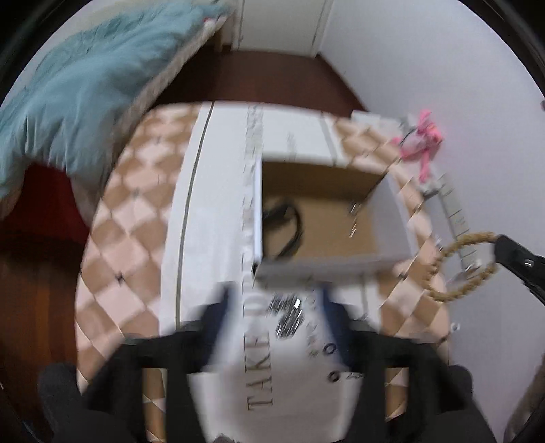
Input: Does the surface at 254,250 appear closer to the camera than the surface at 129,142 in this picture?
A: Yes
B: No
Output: A
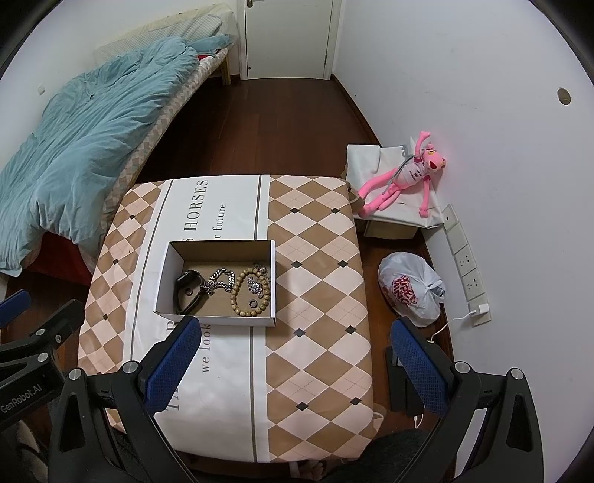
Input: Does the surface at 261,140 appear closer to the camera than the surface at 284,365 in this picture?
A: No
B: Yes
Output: A
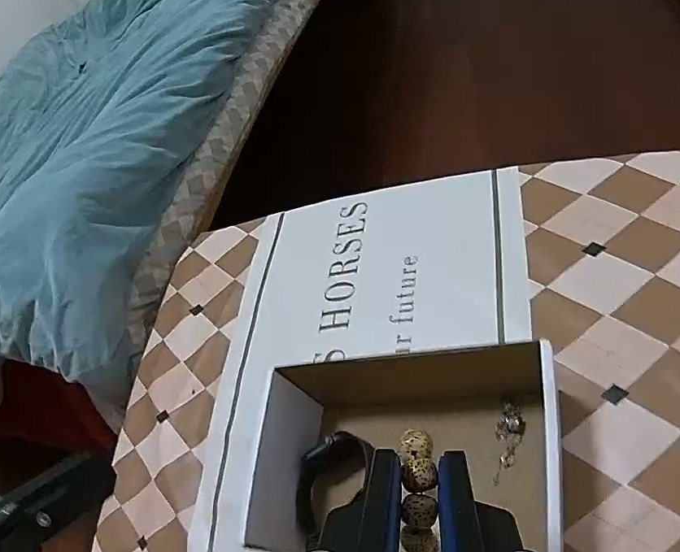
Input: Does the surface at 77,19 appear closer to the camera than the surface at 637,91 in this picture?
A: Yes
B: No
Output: B
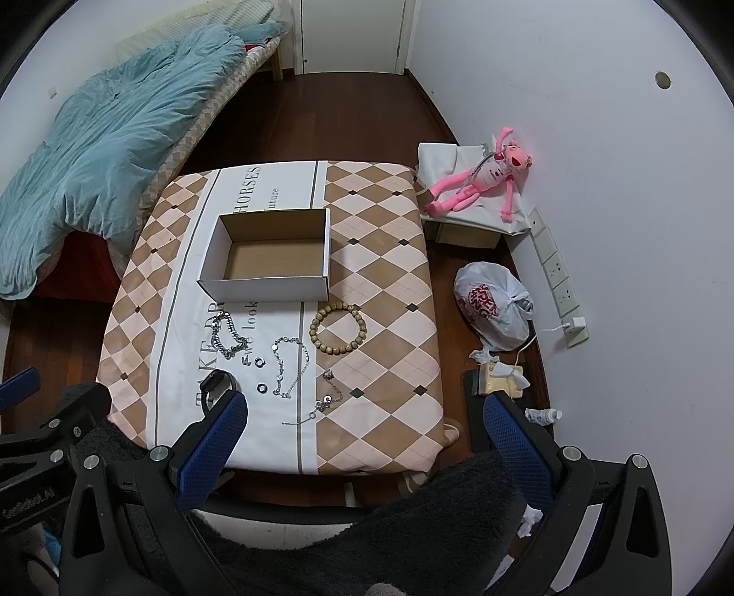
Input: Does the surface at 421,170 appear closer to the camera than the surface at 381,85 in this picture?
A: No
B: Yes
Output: B
